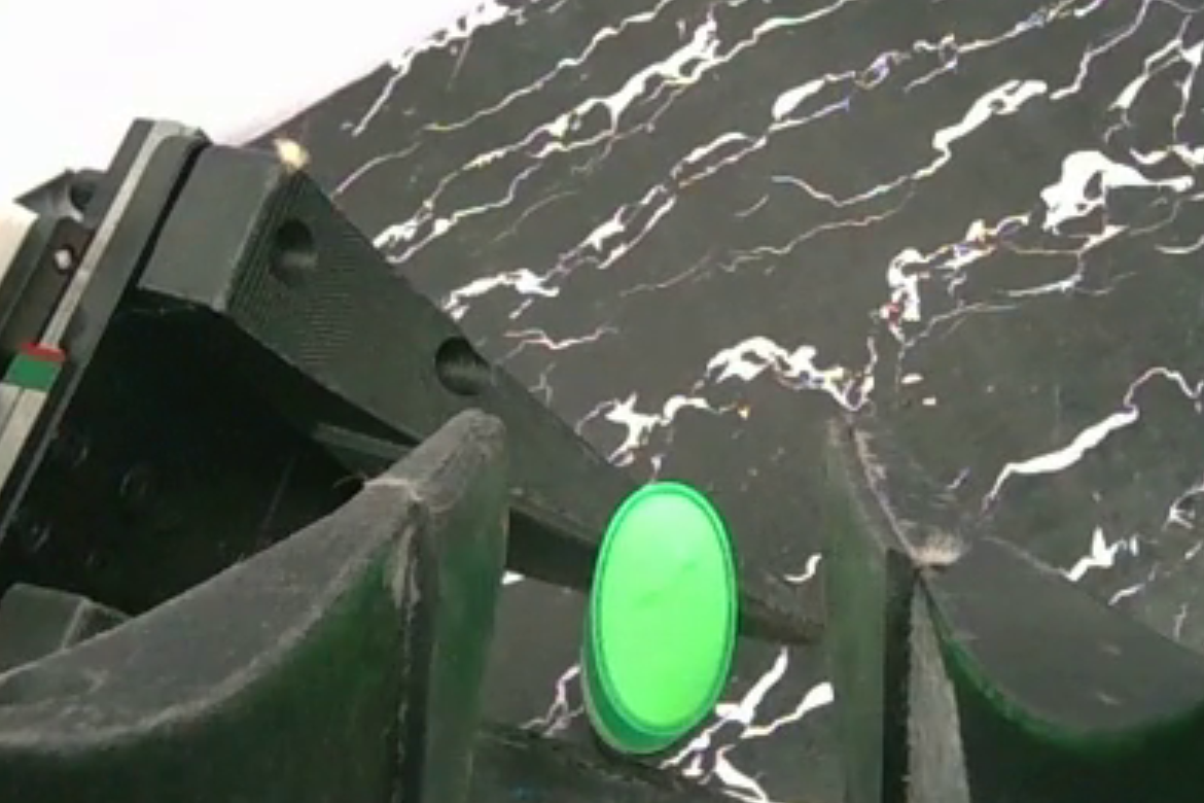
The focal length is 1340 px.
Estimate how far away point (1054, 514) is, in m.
0.465
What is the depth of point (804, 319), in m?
0.528
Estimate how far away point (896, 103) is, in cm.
56.7
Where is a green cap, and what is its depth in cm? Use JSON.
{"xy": [656, 637], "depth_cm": 16.4}
